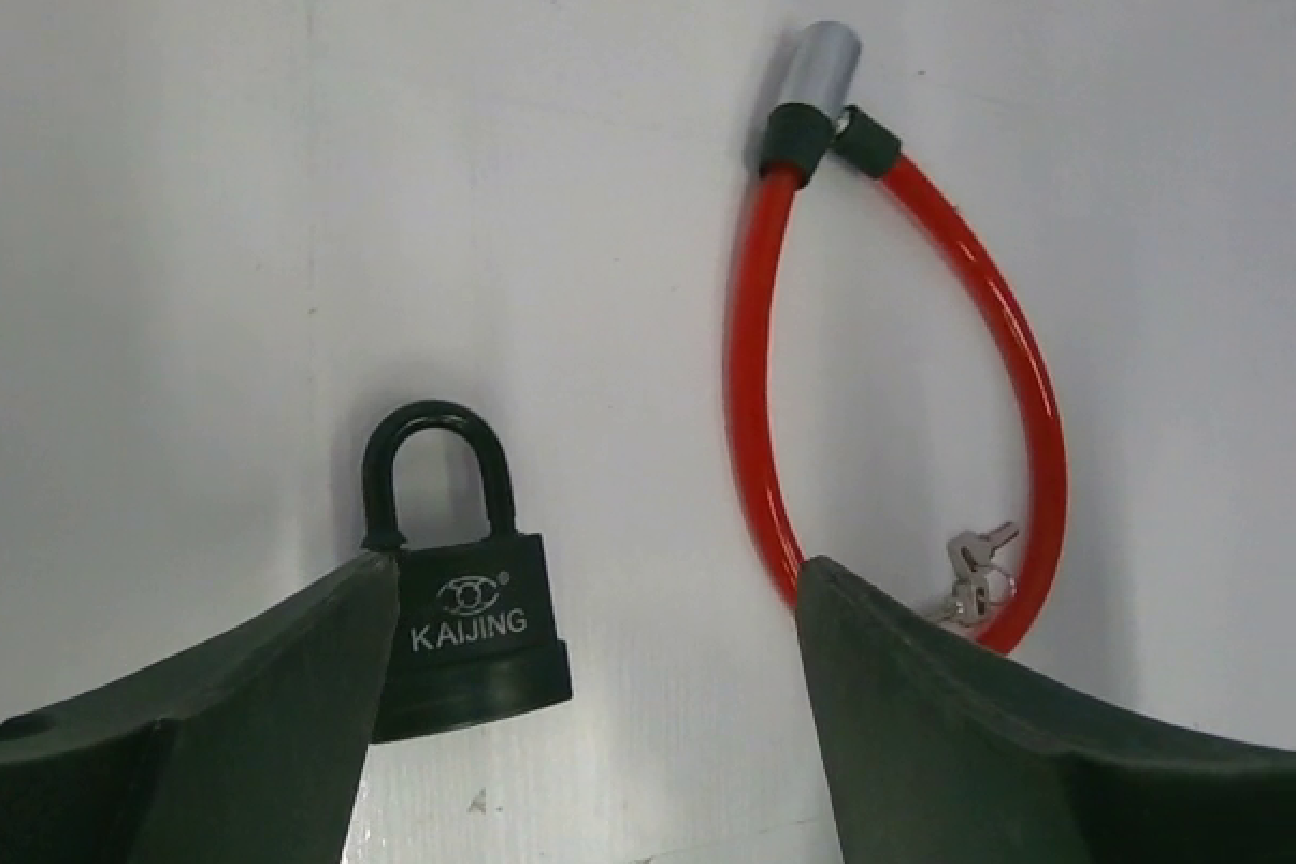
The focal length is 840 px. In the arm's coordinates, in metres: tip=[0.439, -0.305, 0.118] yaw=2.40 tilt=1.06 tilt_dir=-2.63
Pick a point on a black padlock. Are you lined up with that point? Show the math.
Black padlock: pixel (476, 658)
Spot straight below the gripper: (451, 569)
Gap right in the image: about 0.007 m
Gap up in the image: about -0.024 m
Image right, in the arm's axes = (cos(yaw), sin(yaw)) = (cos(2.40), sin(2.40)) = (-0.737, 0.675)
Image up, in the arm's axes = (-sin(yaw), cos(yaw)) = (-0.675, -0.737)
Move = gap right * image right + gap up * image up = 0.007 * (-0.737, 0.675) + (-0.024) * (-0.675, -0.737) = (0.011, 0.022) m
Goal = tip + move = (0.439, -0.305) + (0.011, 0.022) = (0.450, -0.283) m
Distance to move = sqrt(0.011^2 + 0.022^2) = 0.025 m
Lined up (within 0.02 m)? 0.025 >= 0.02, so no
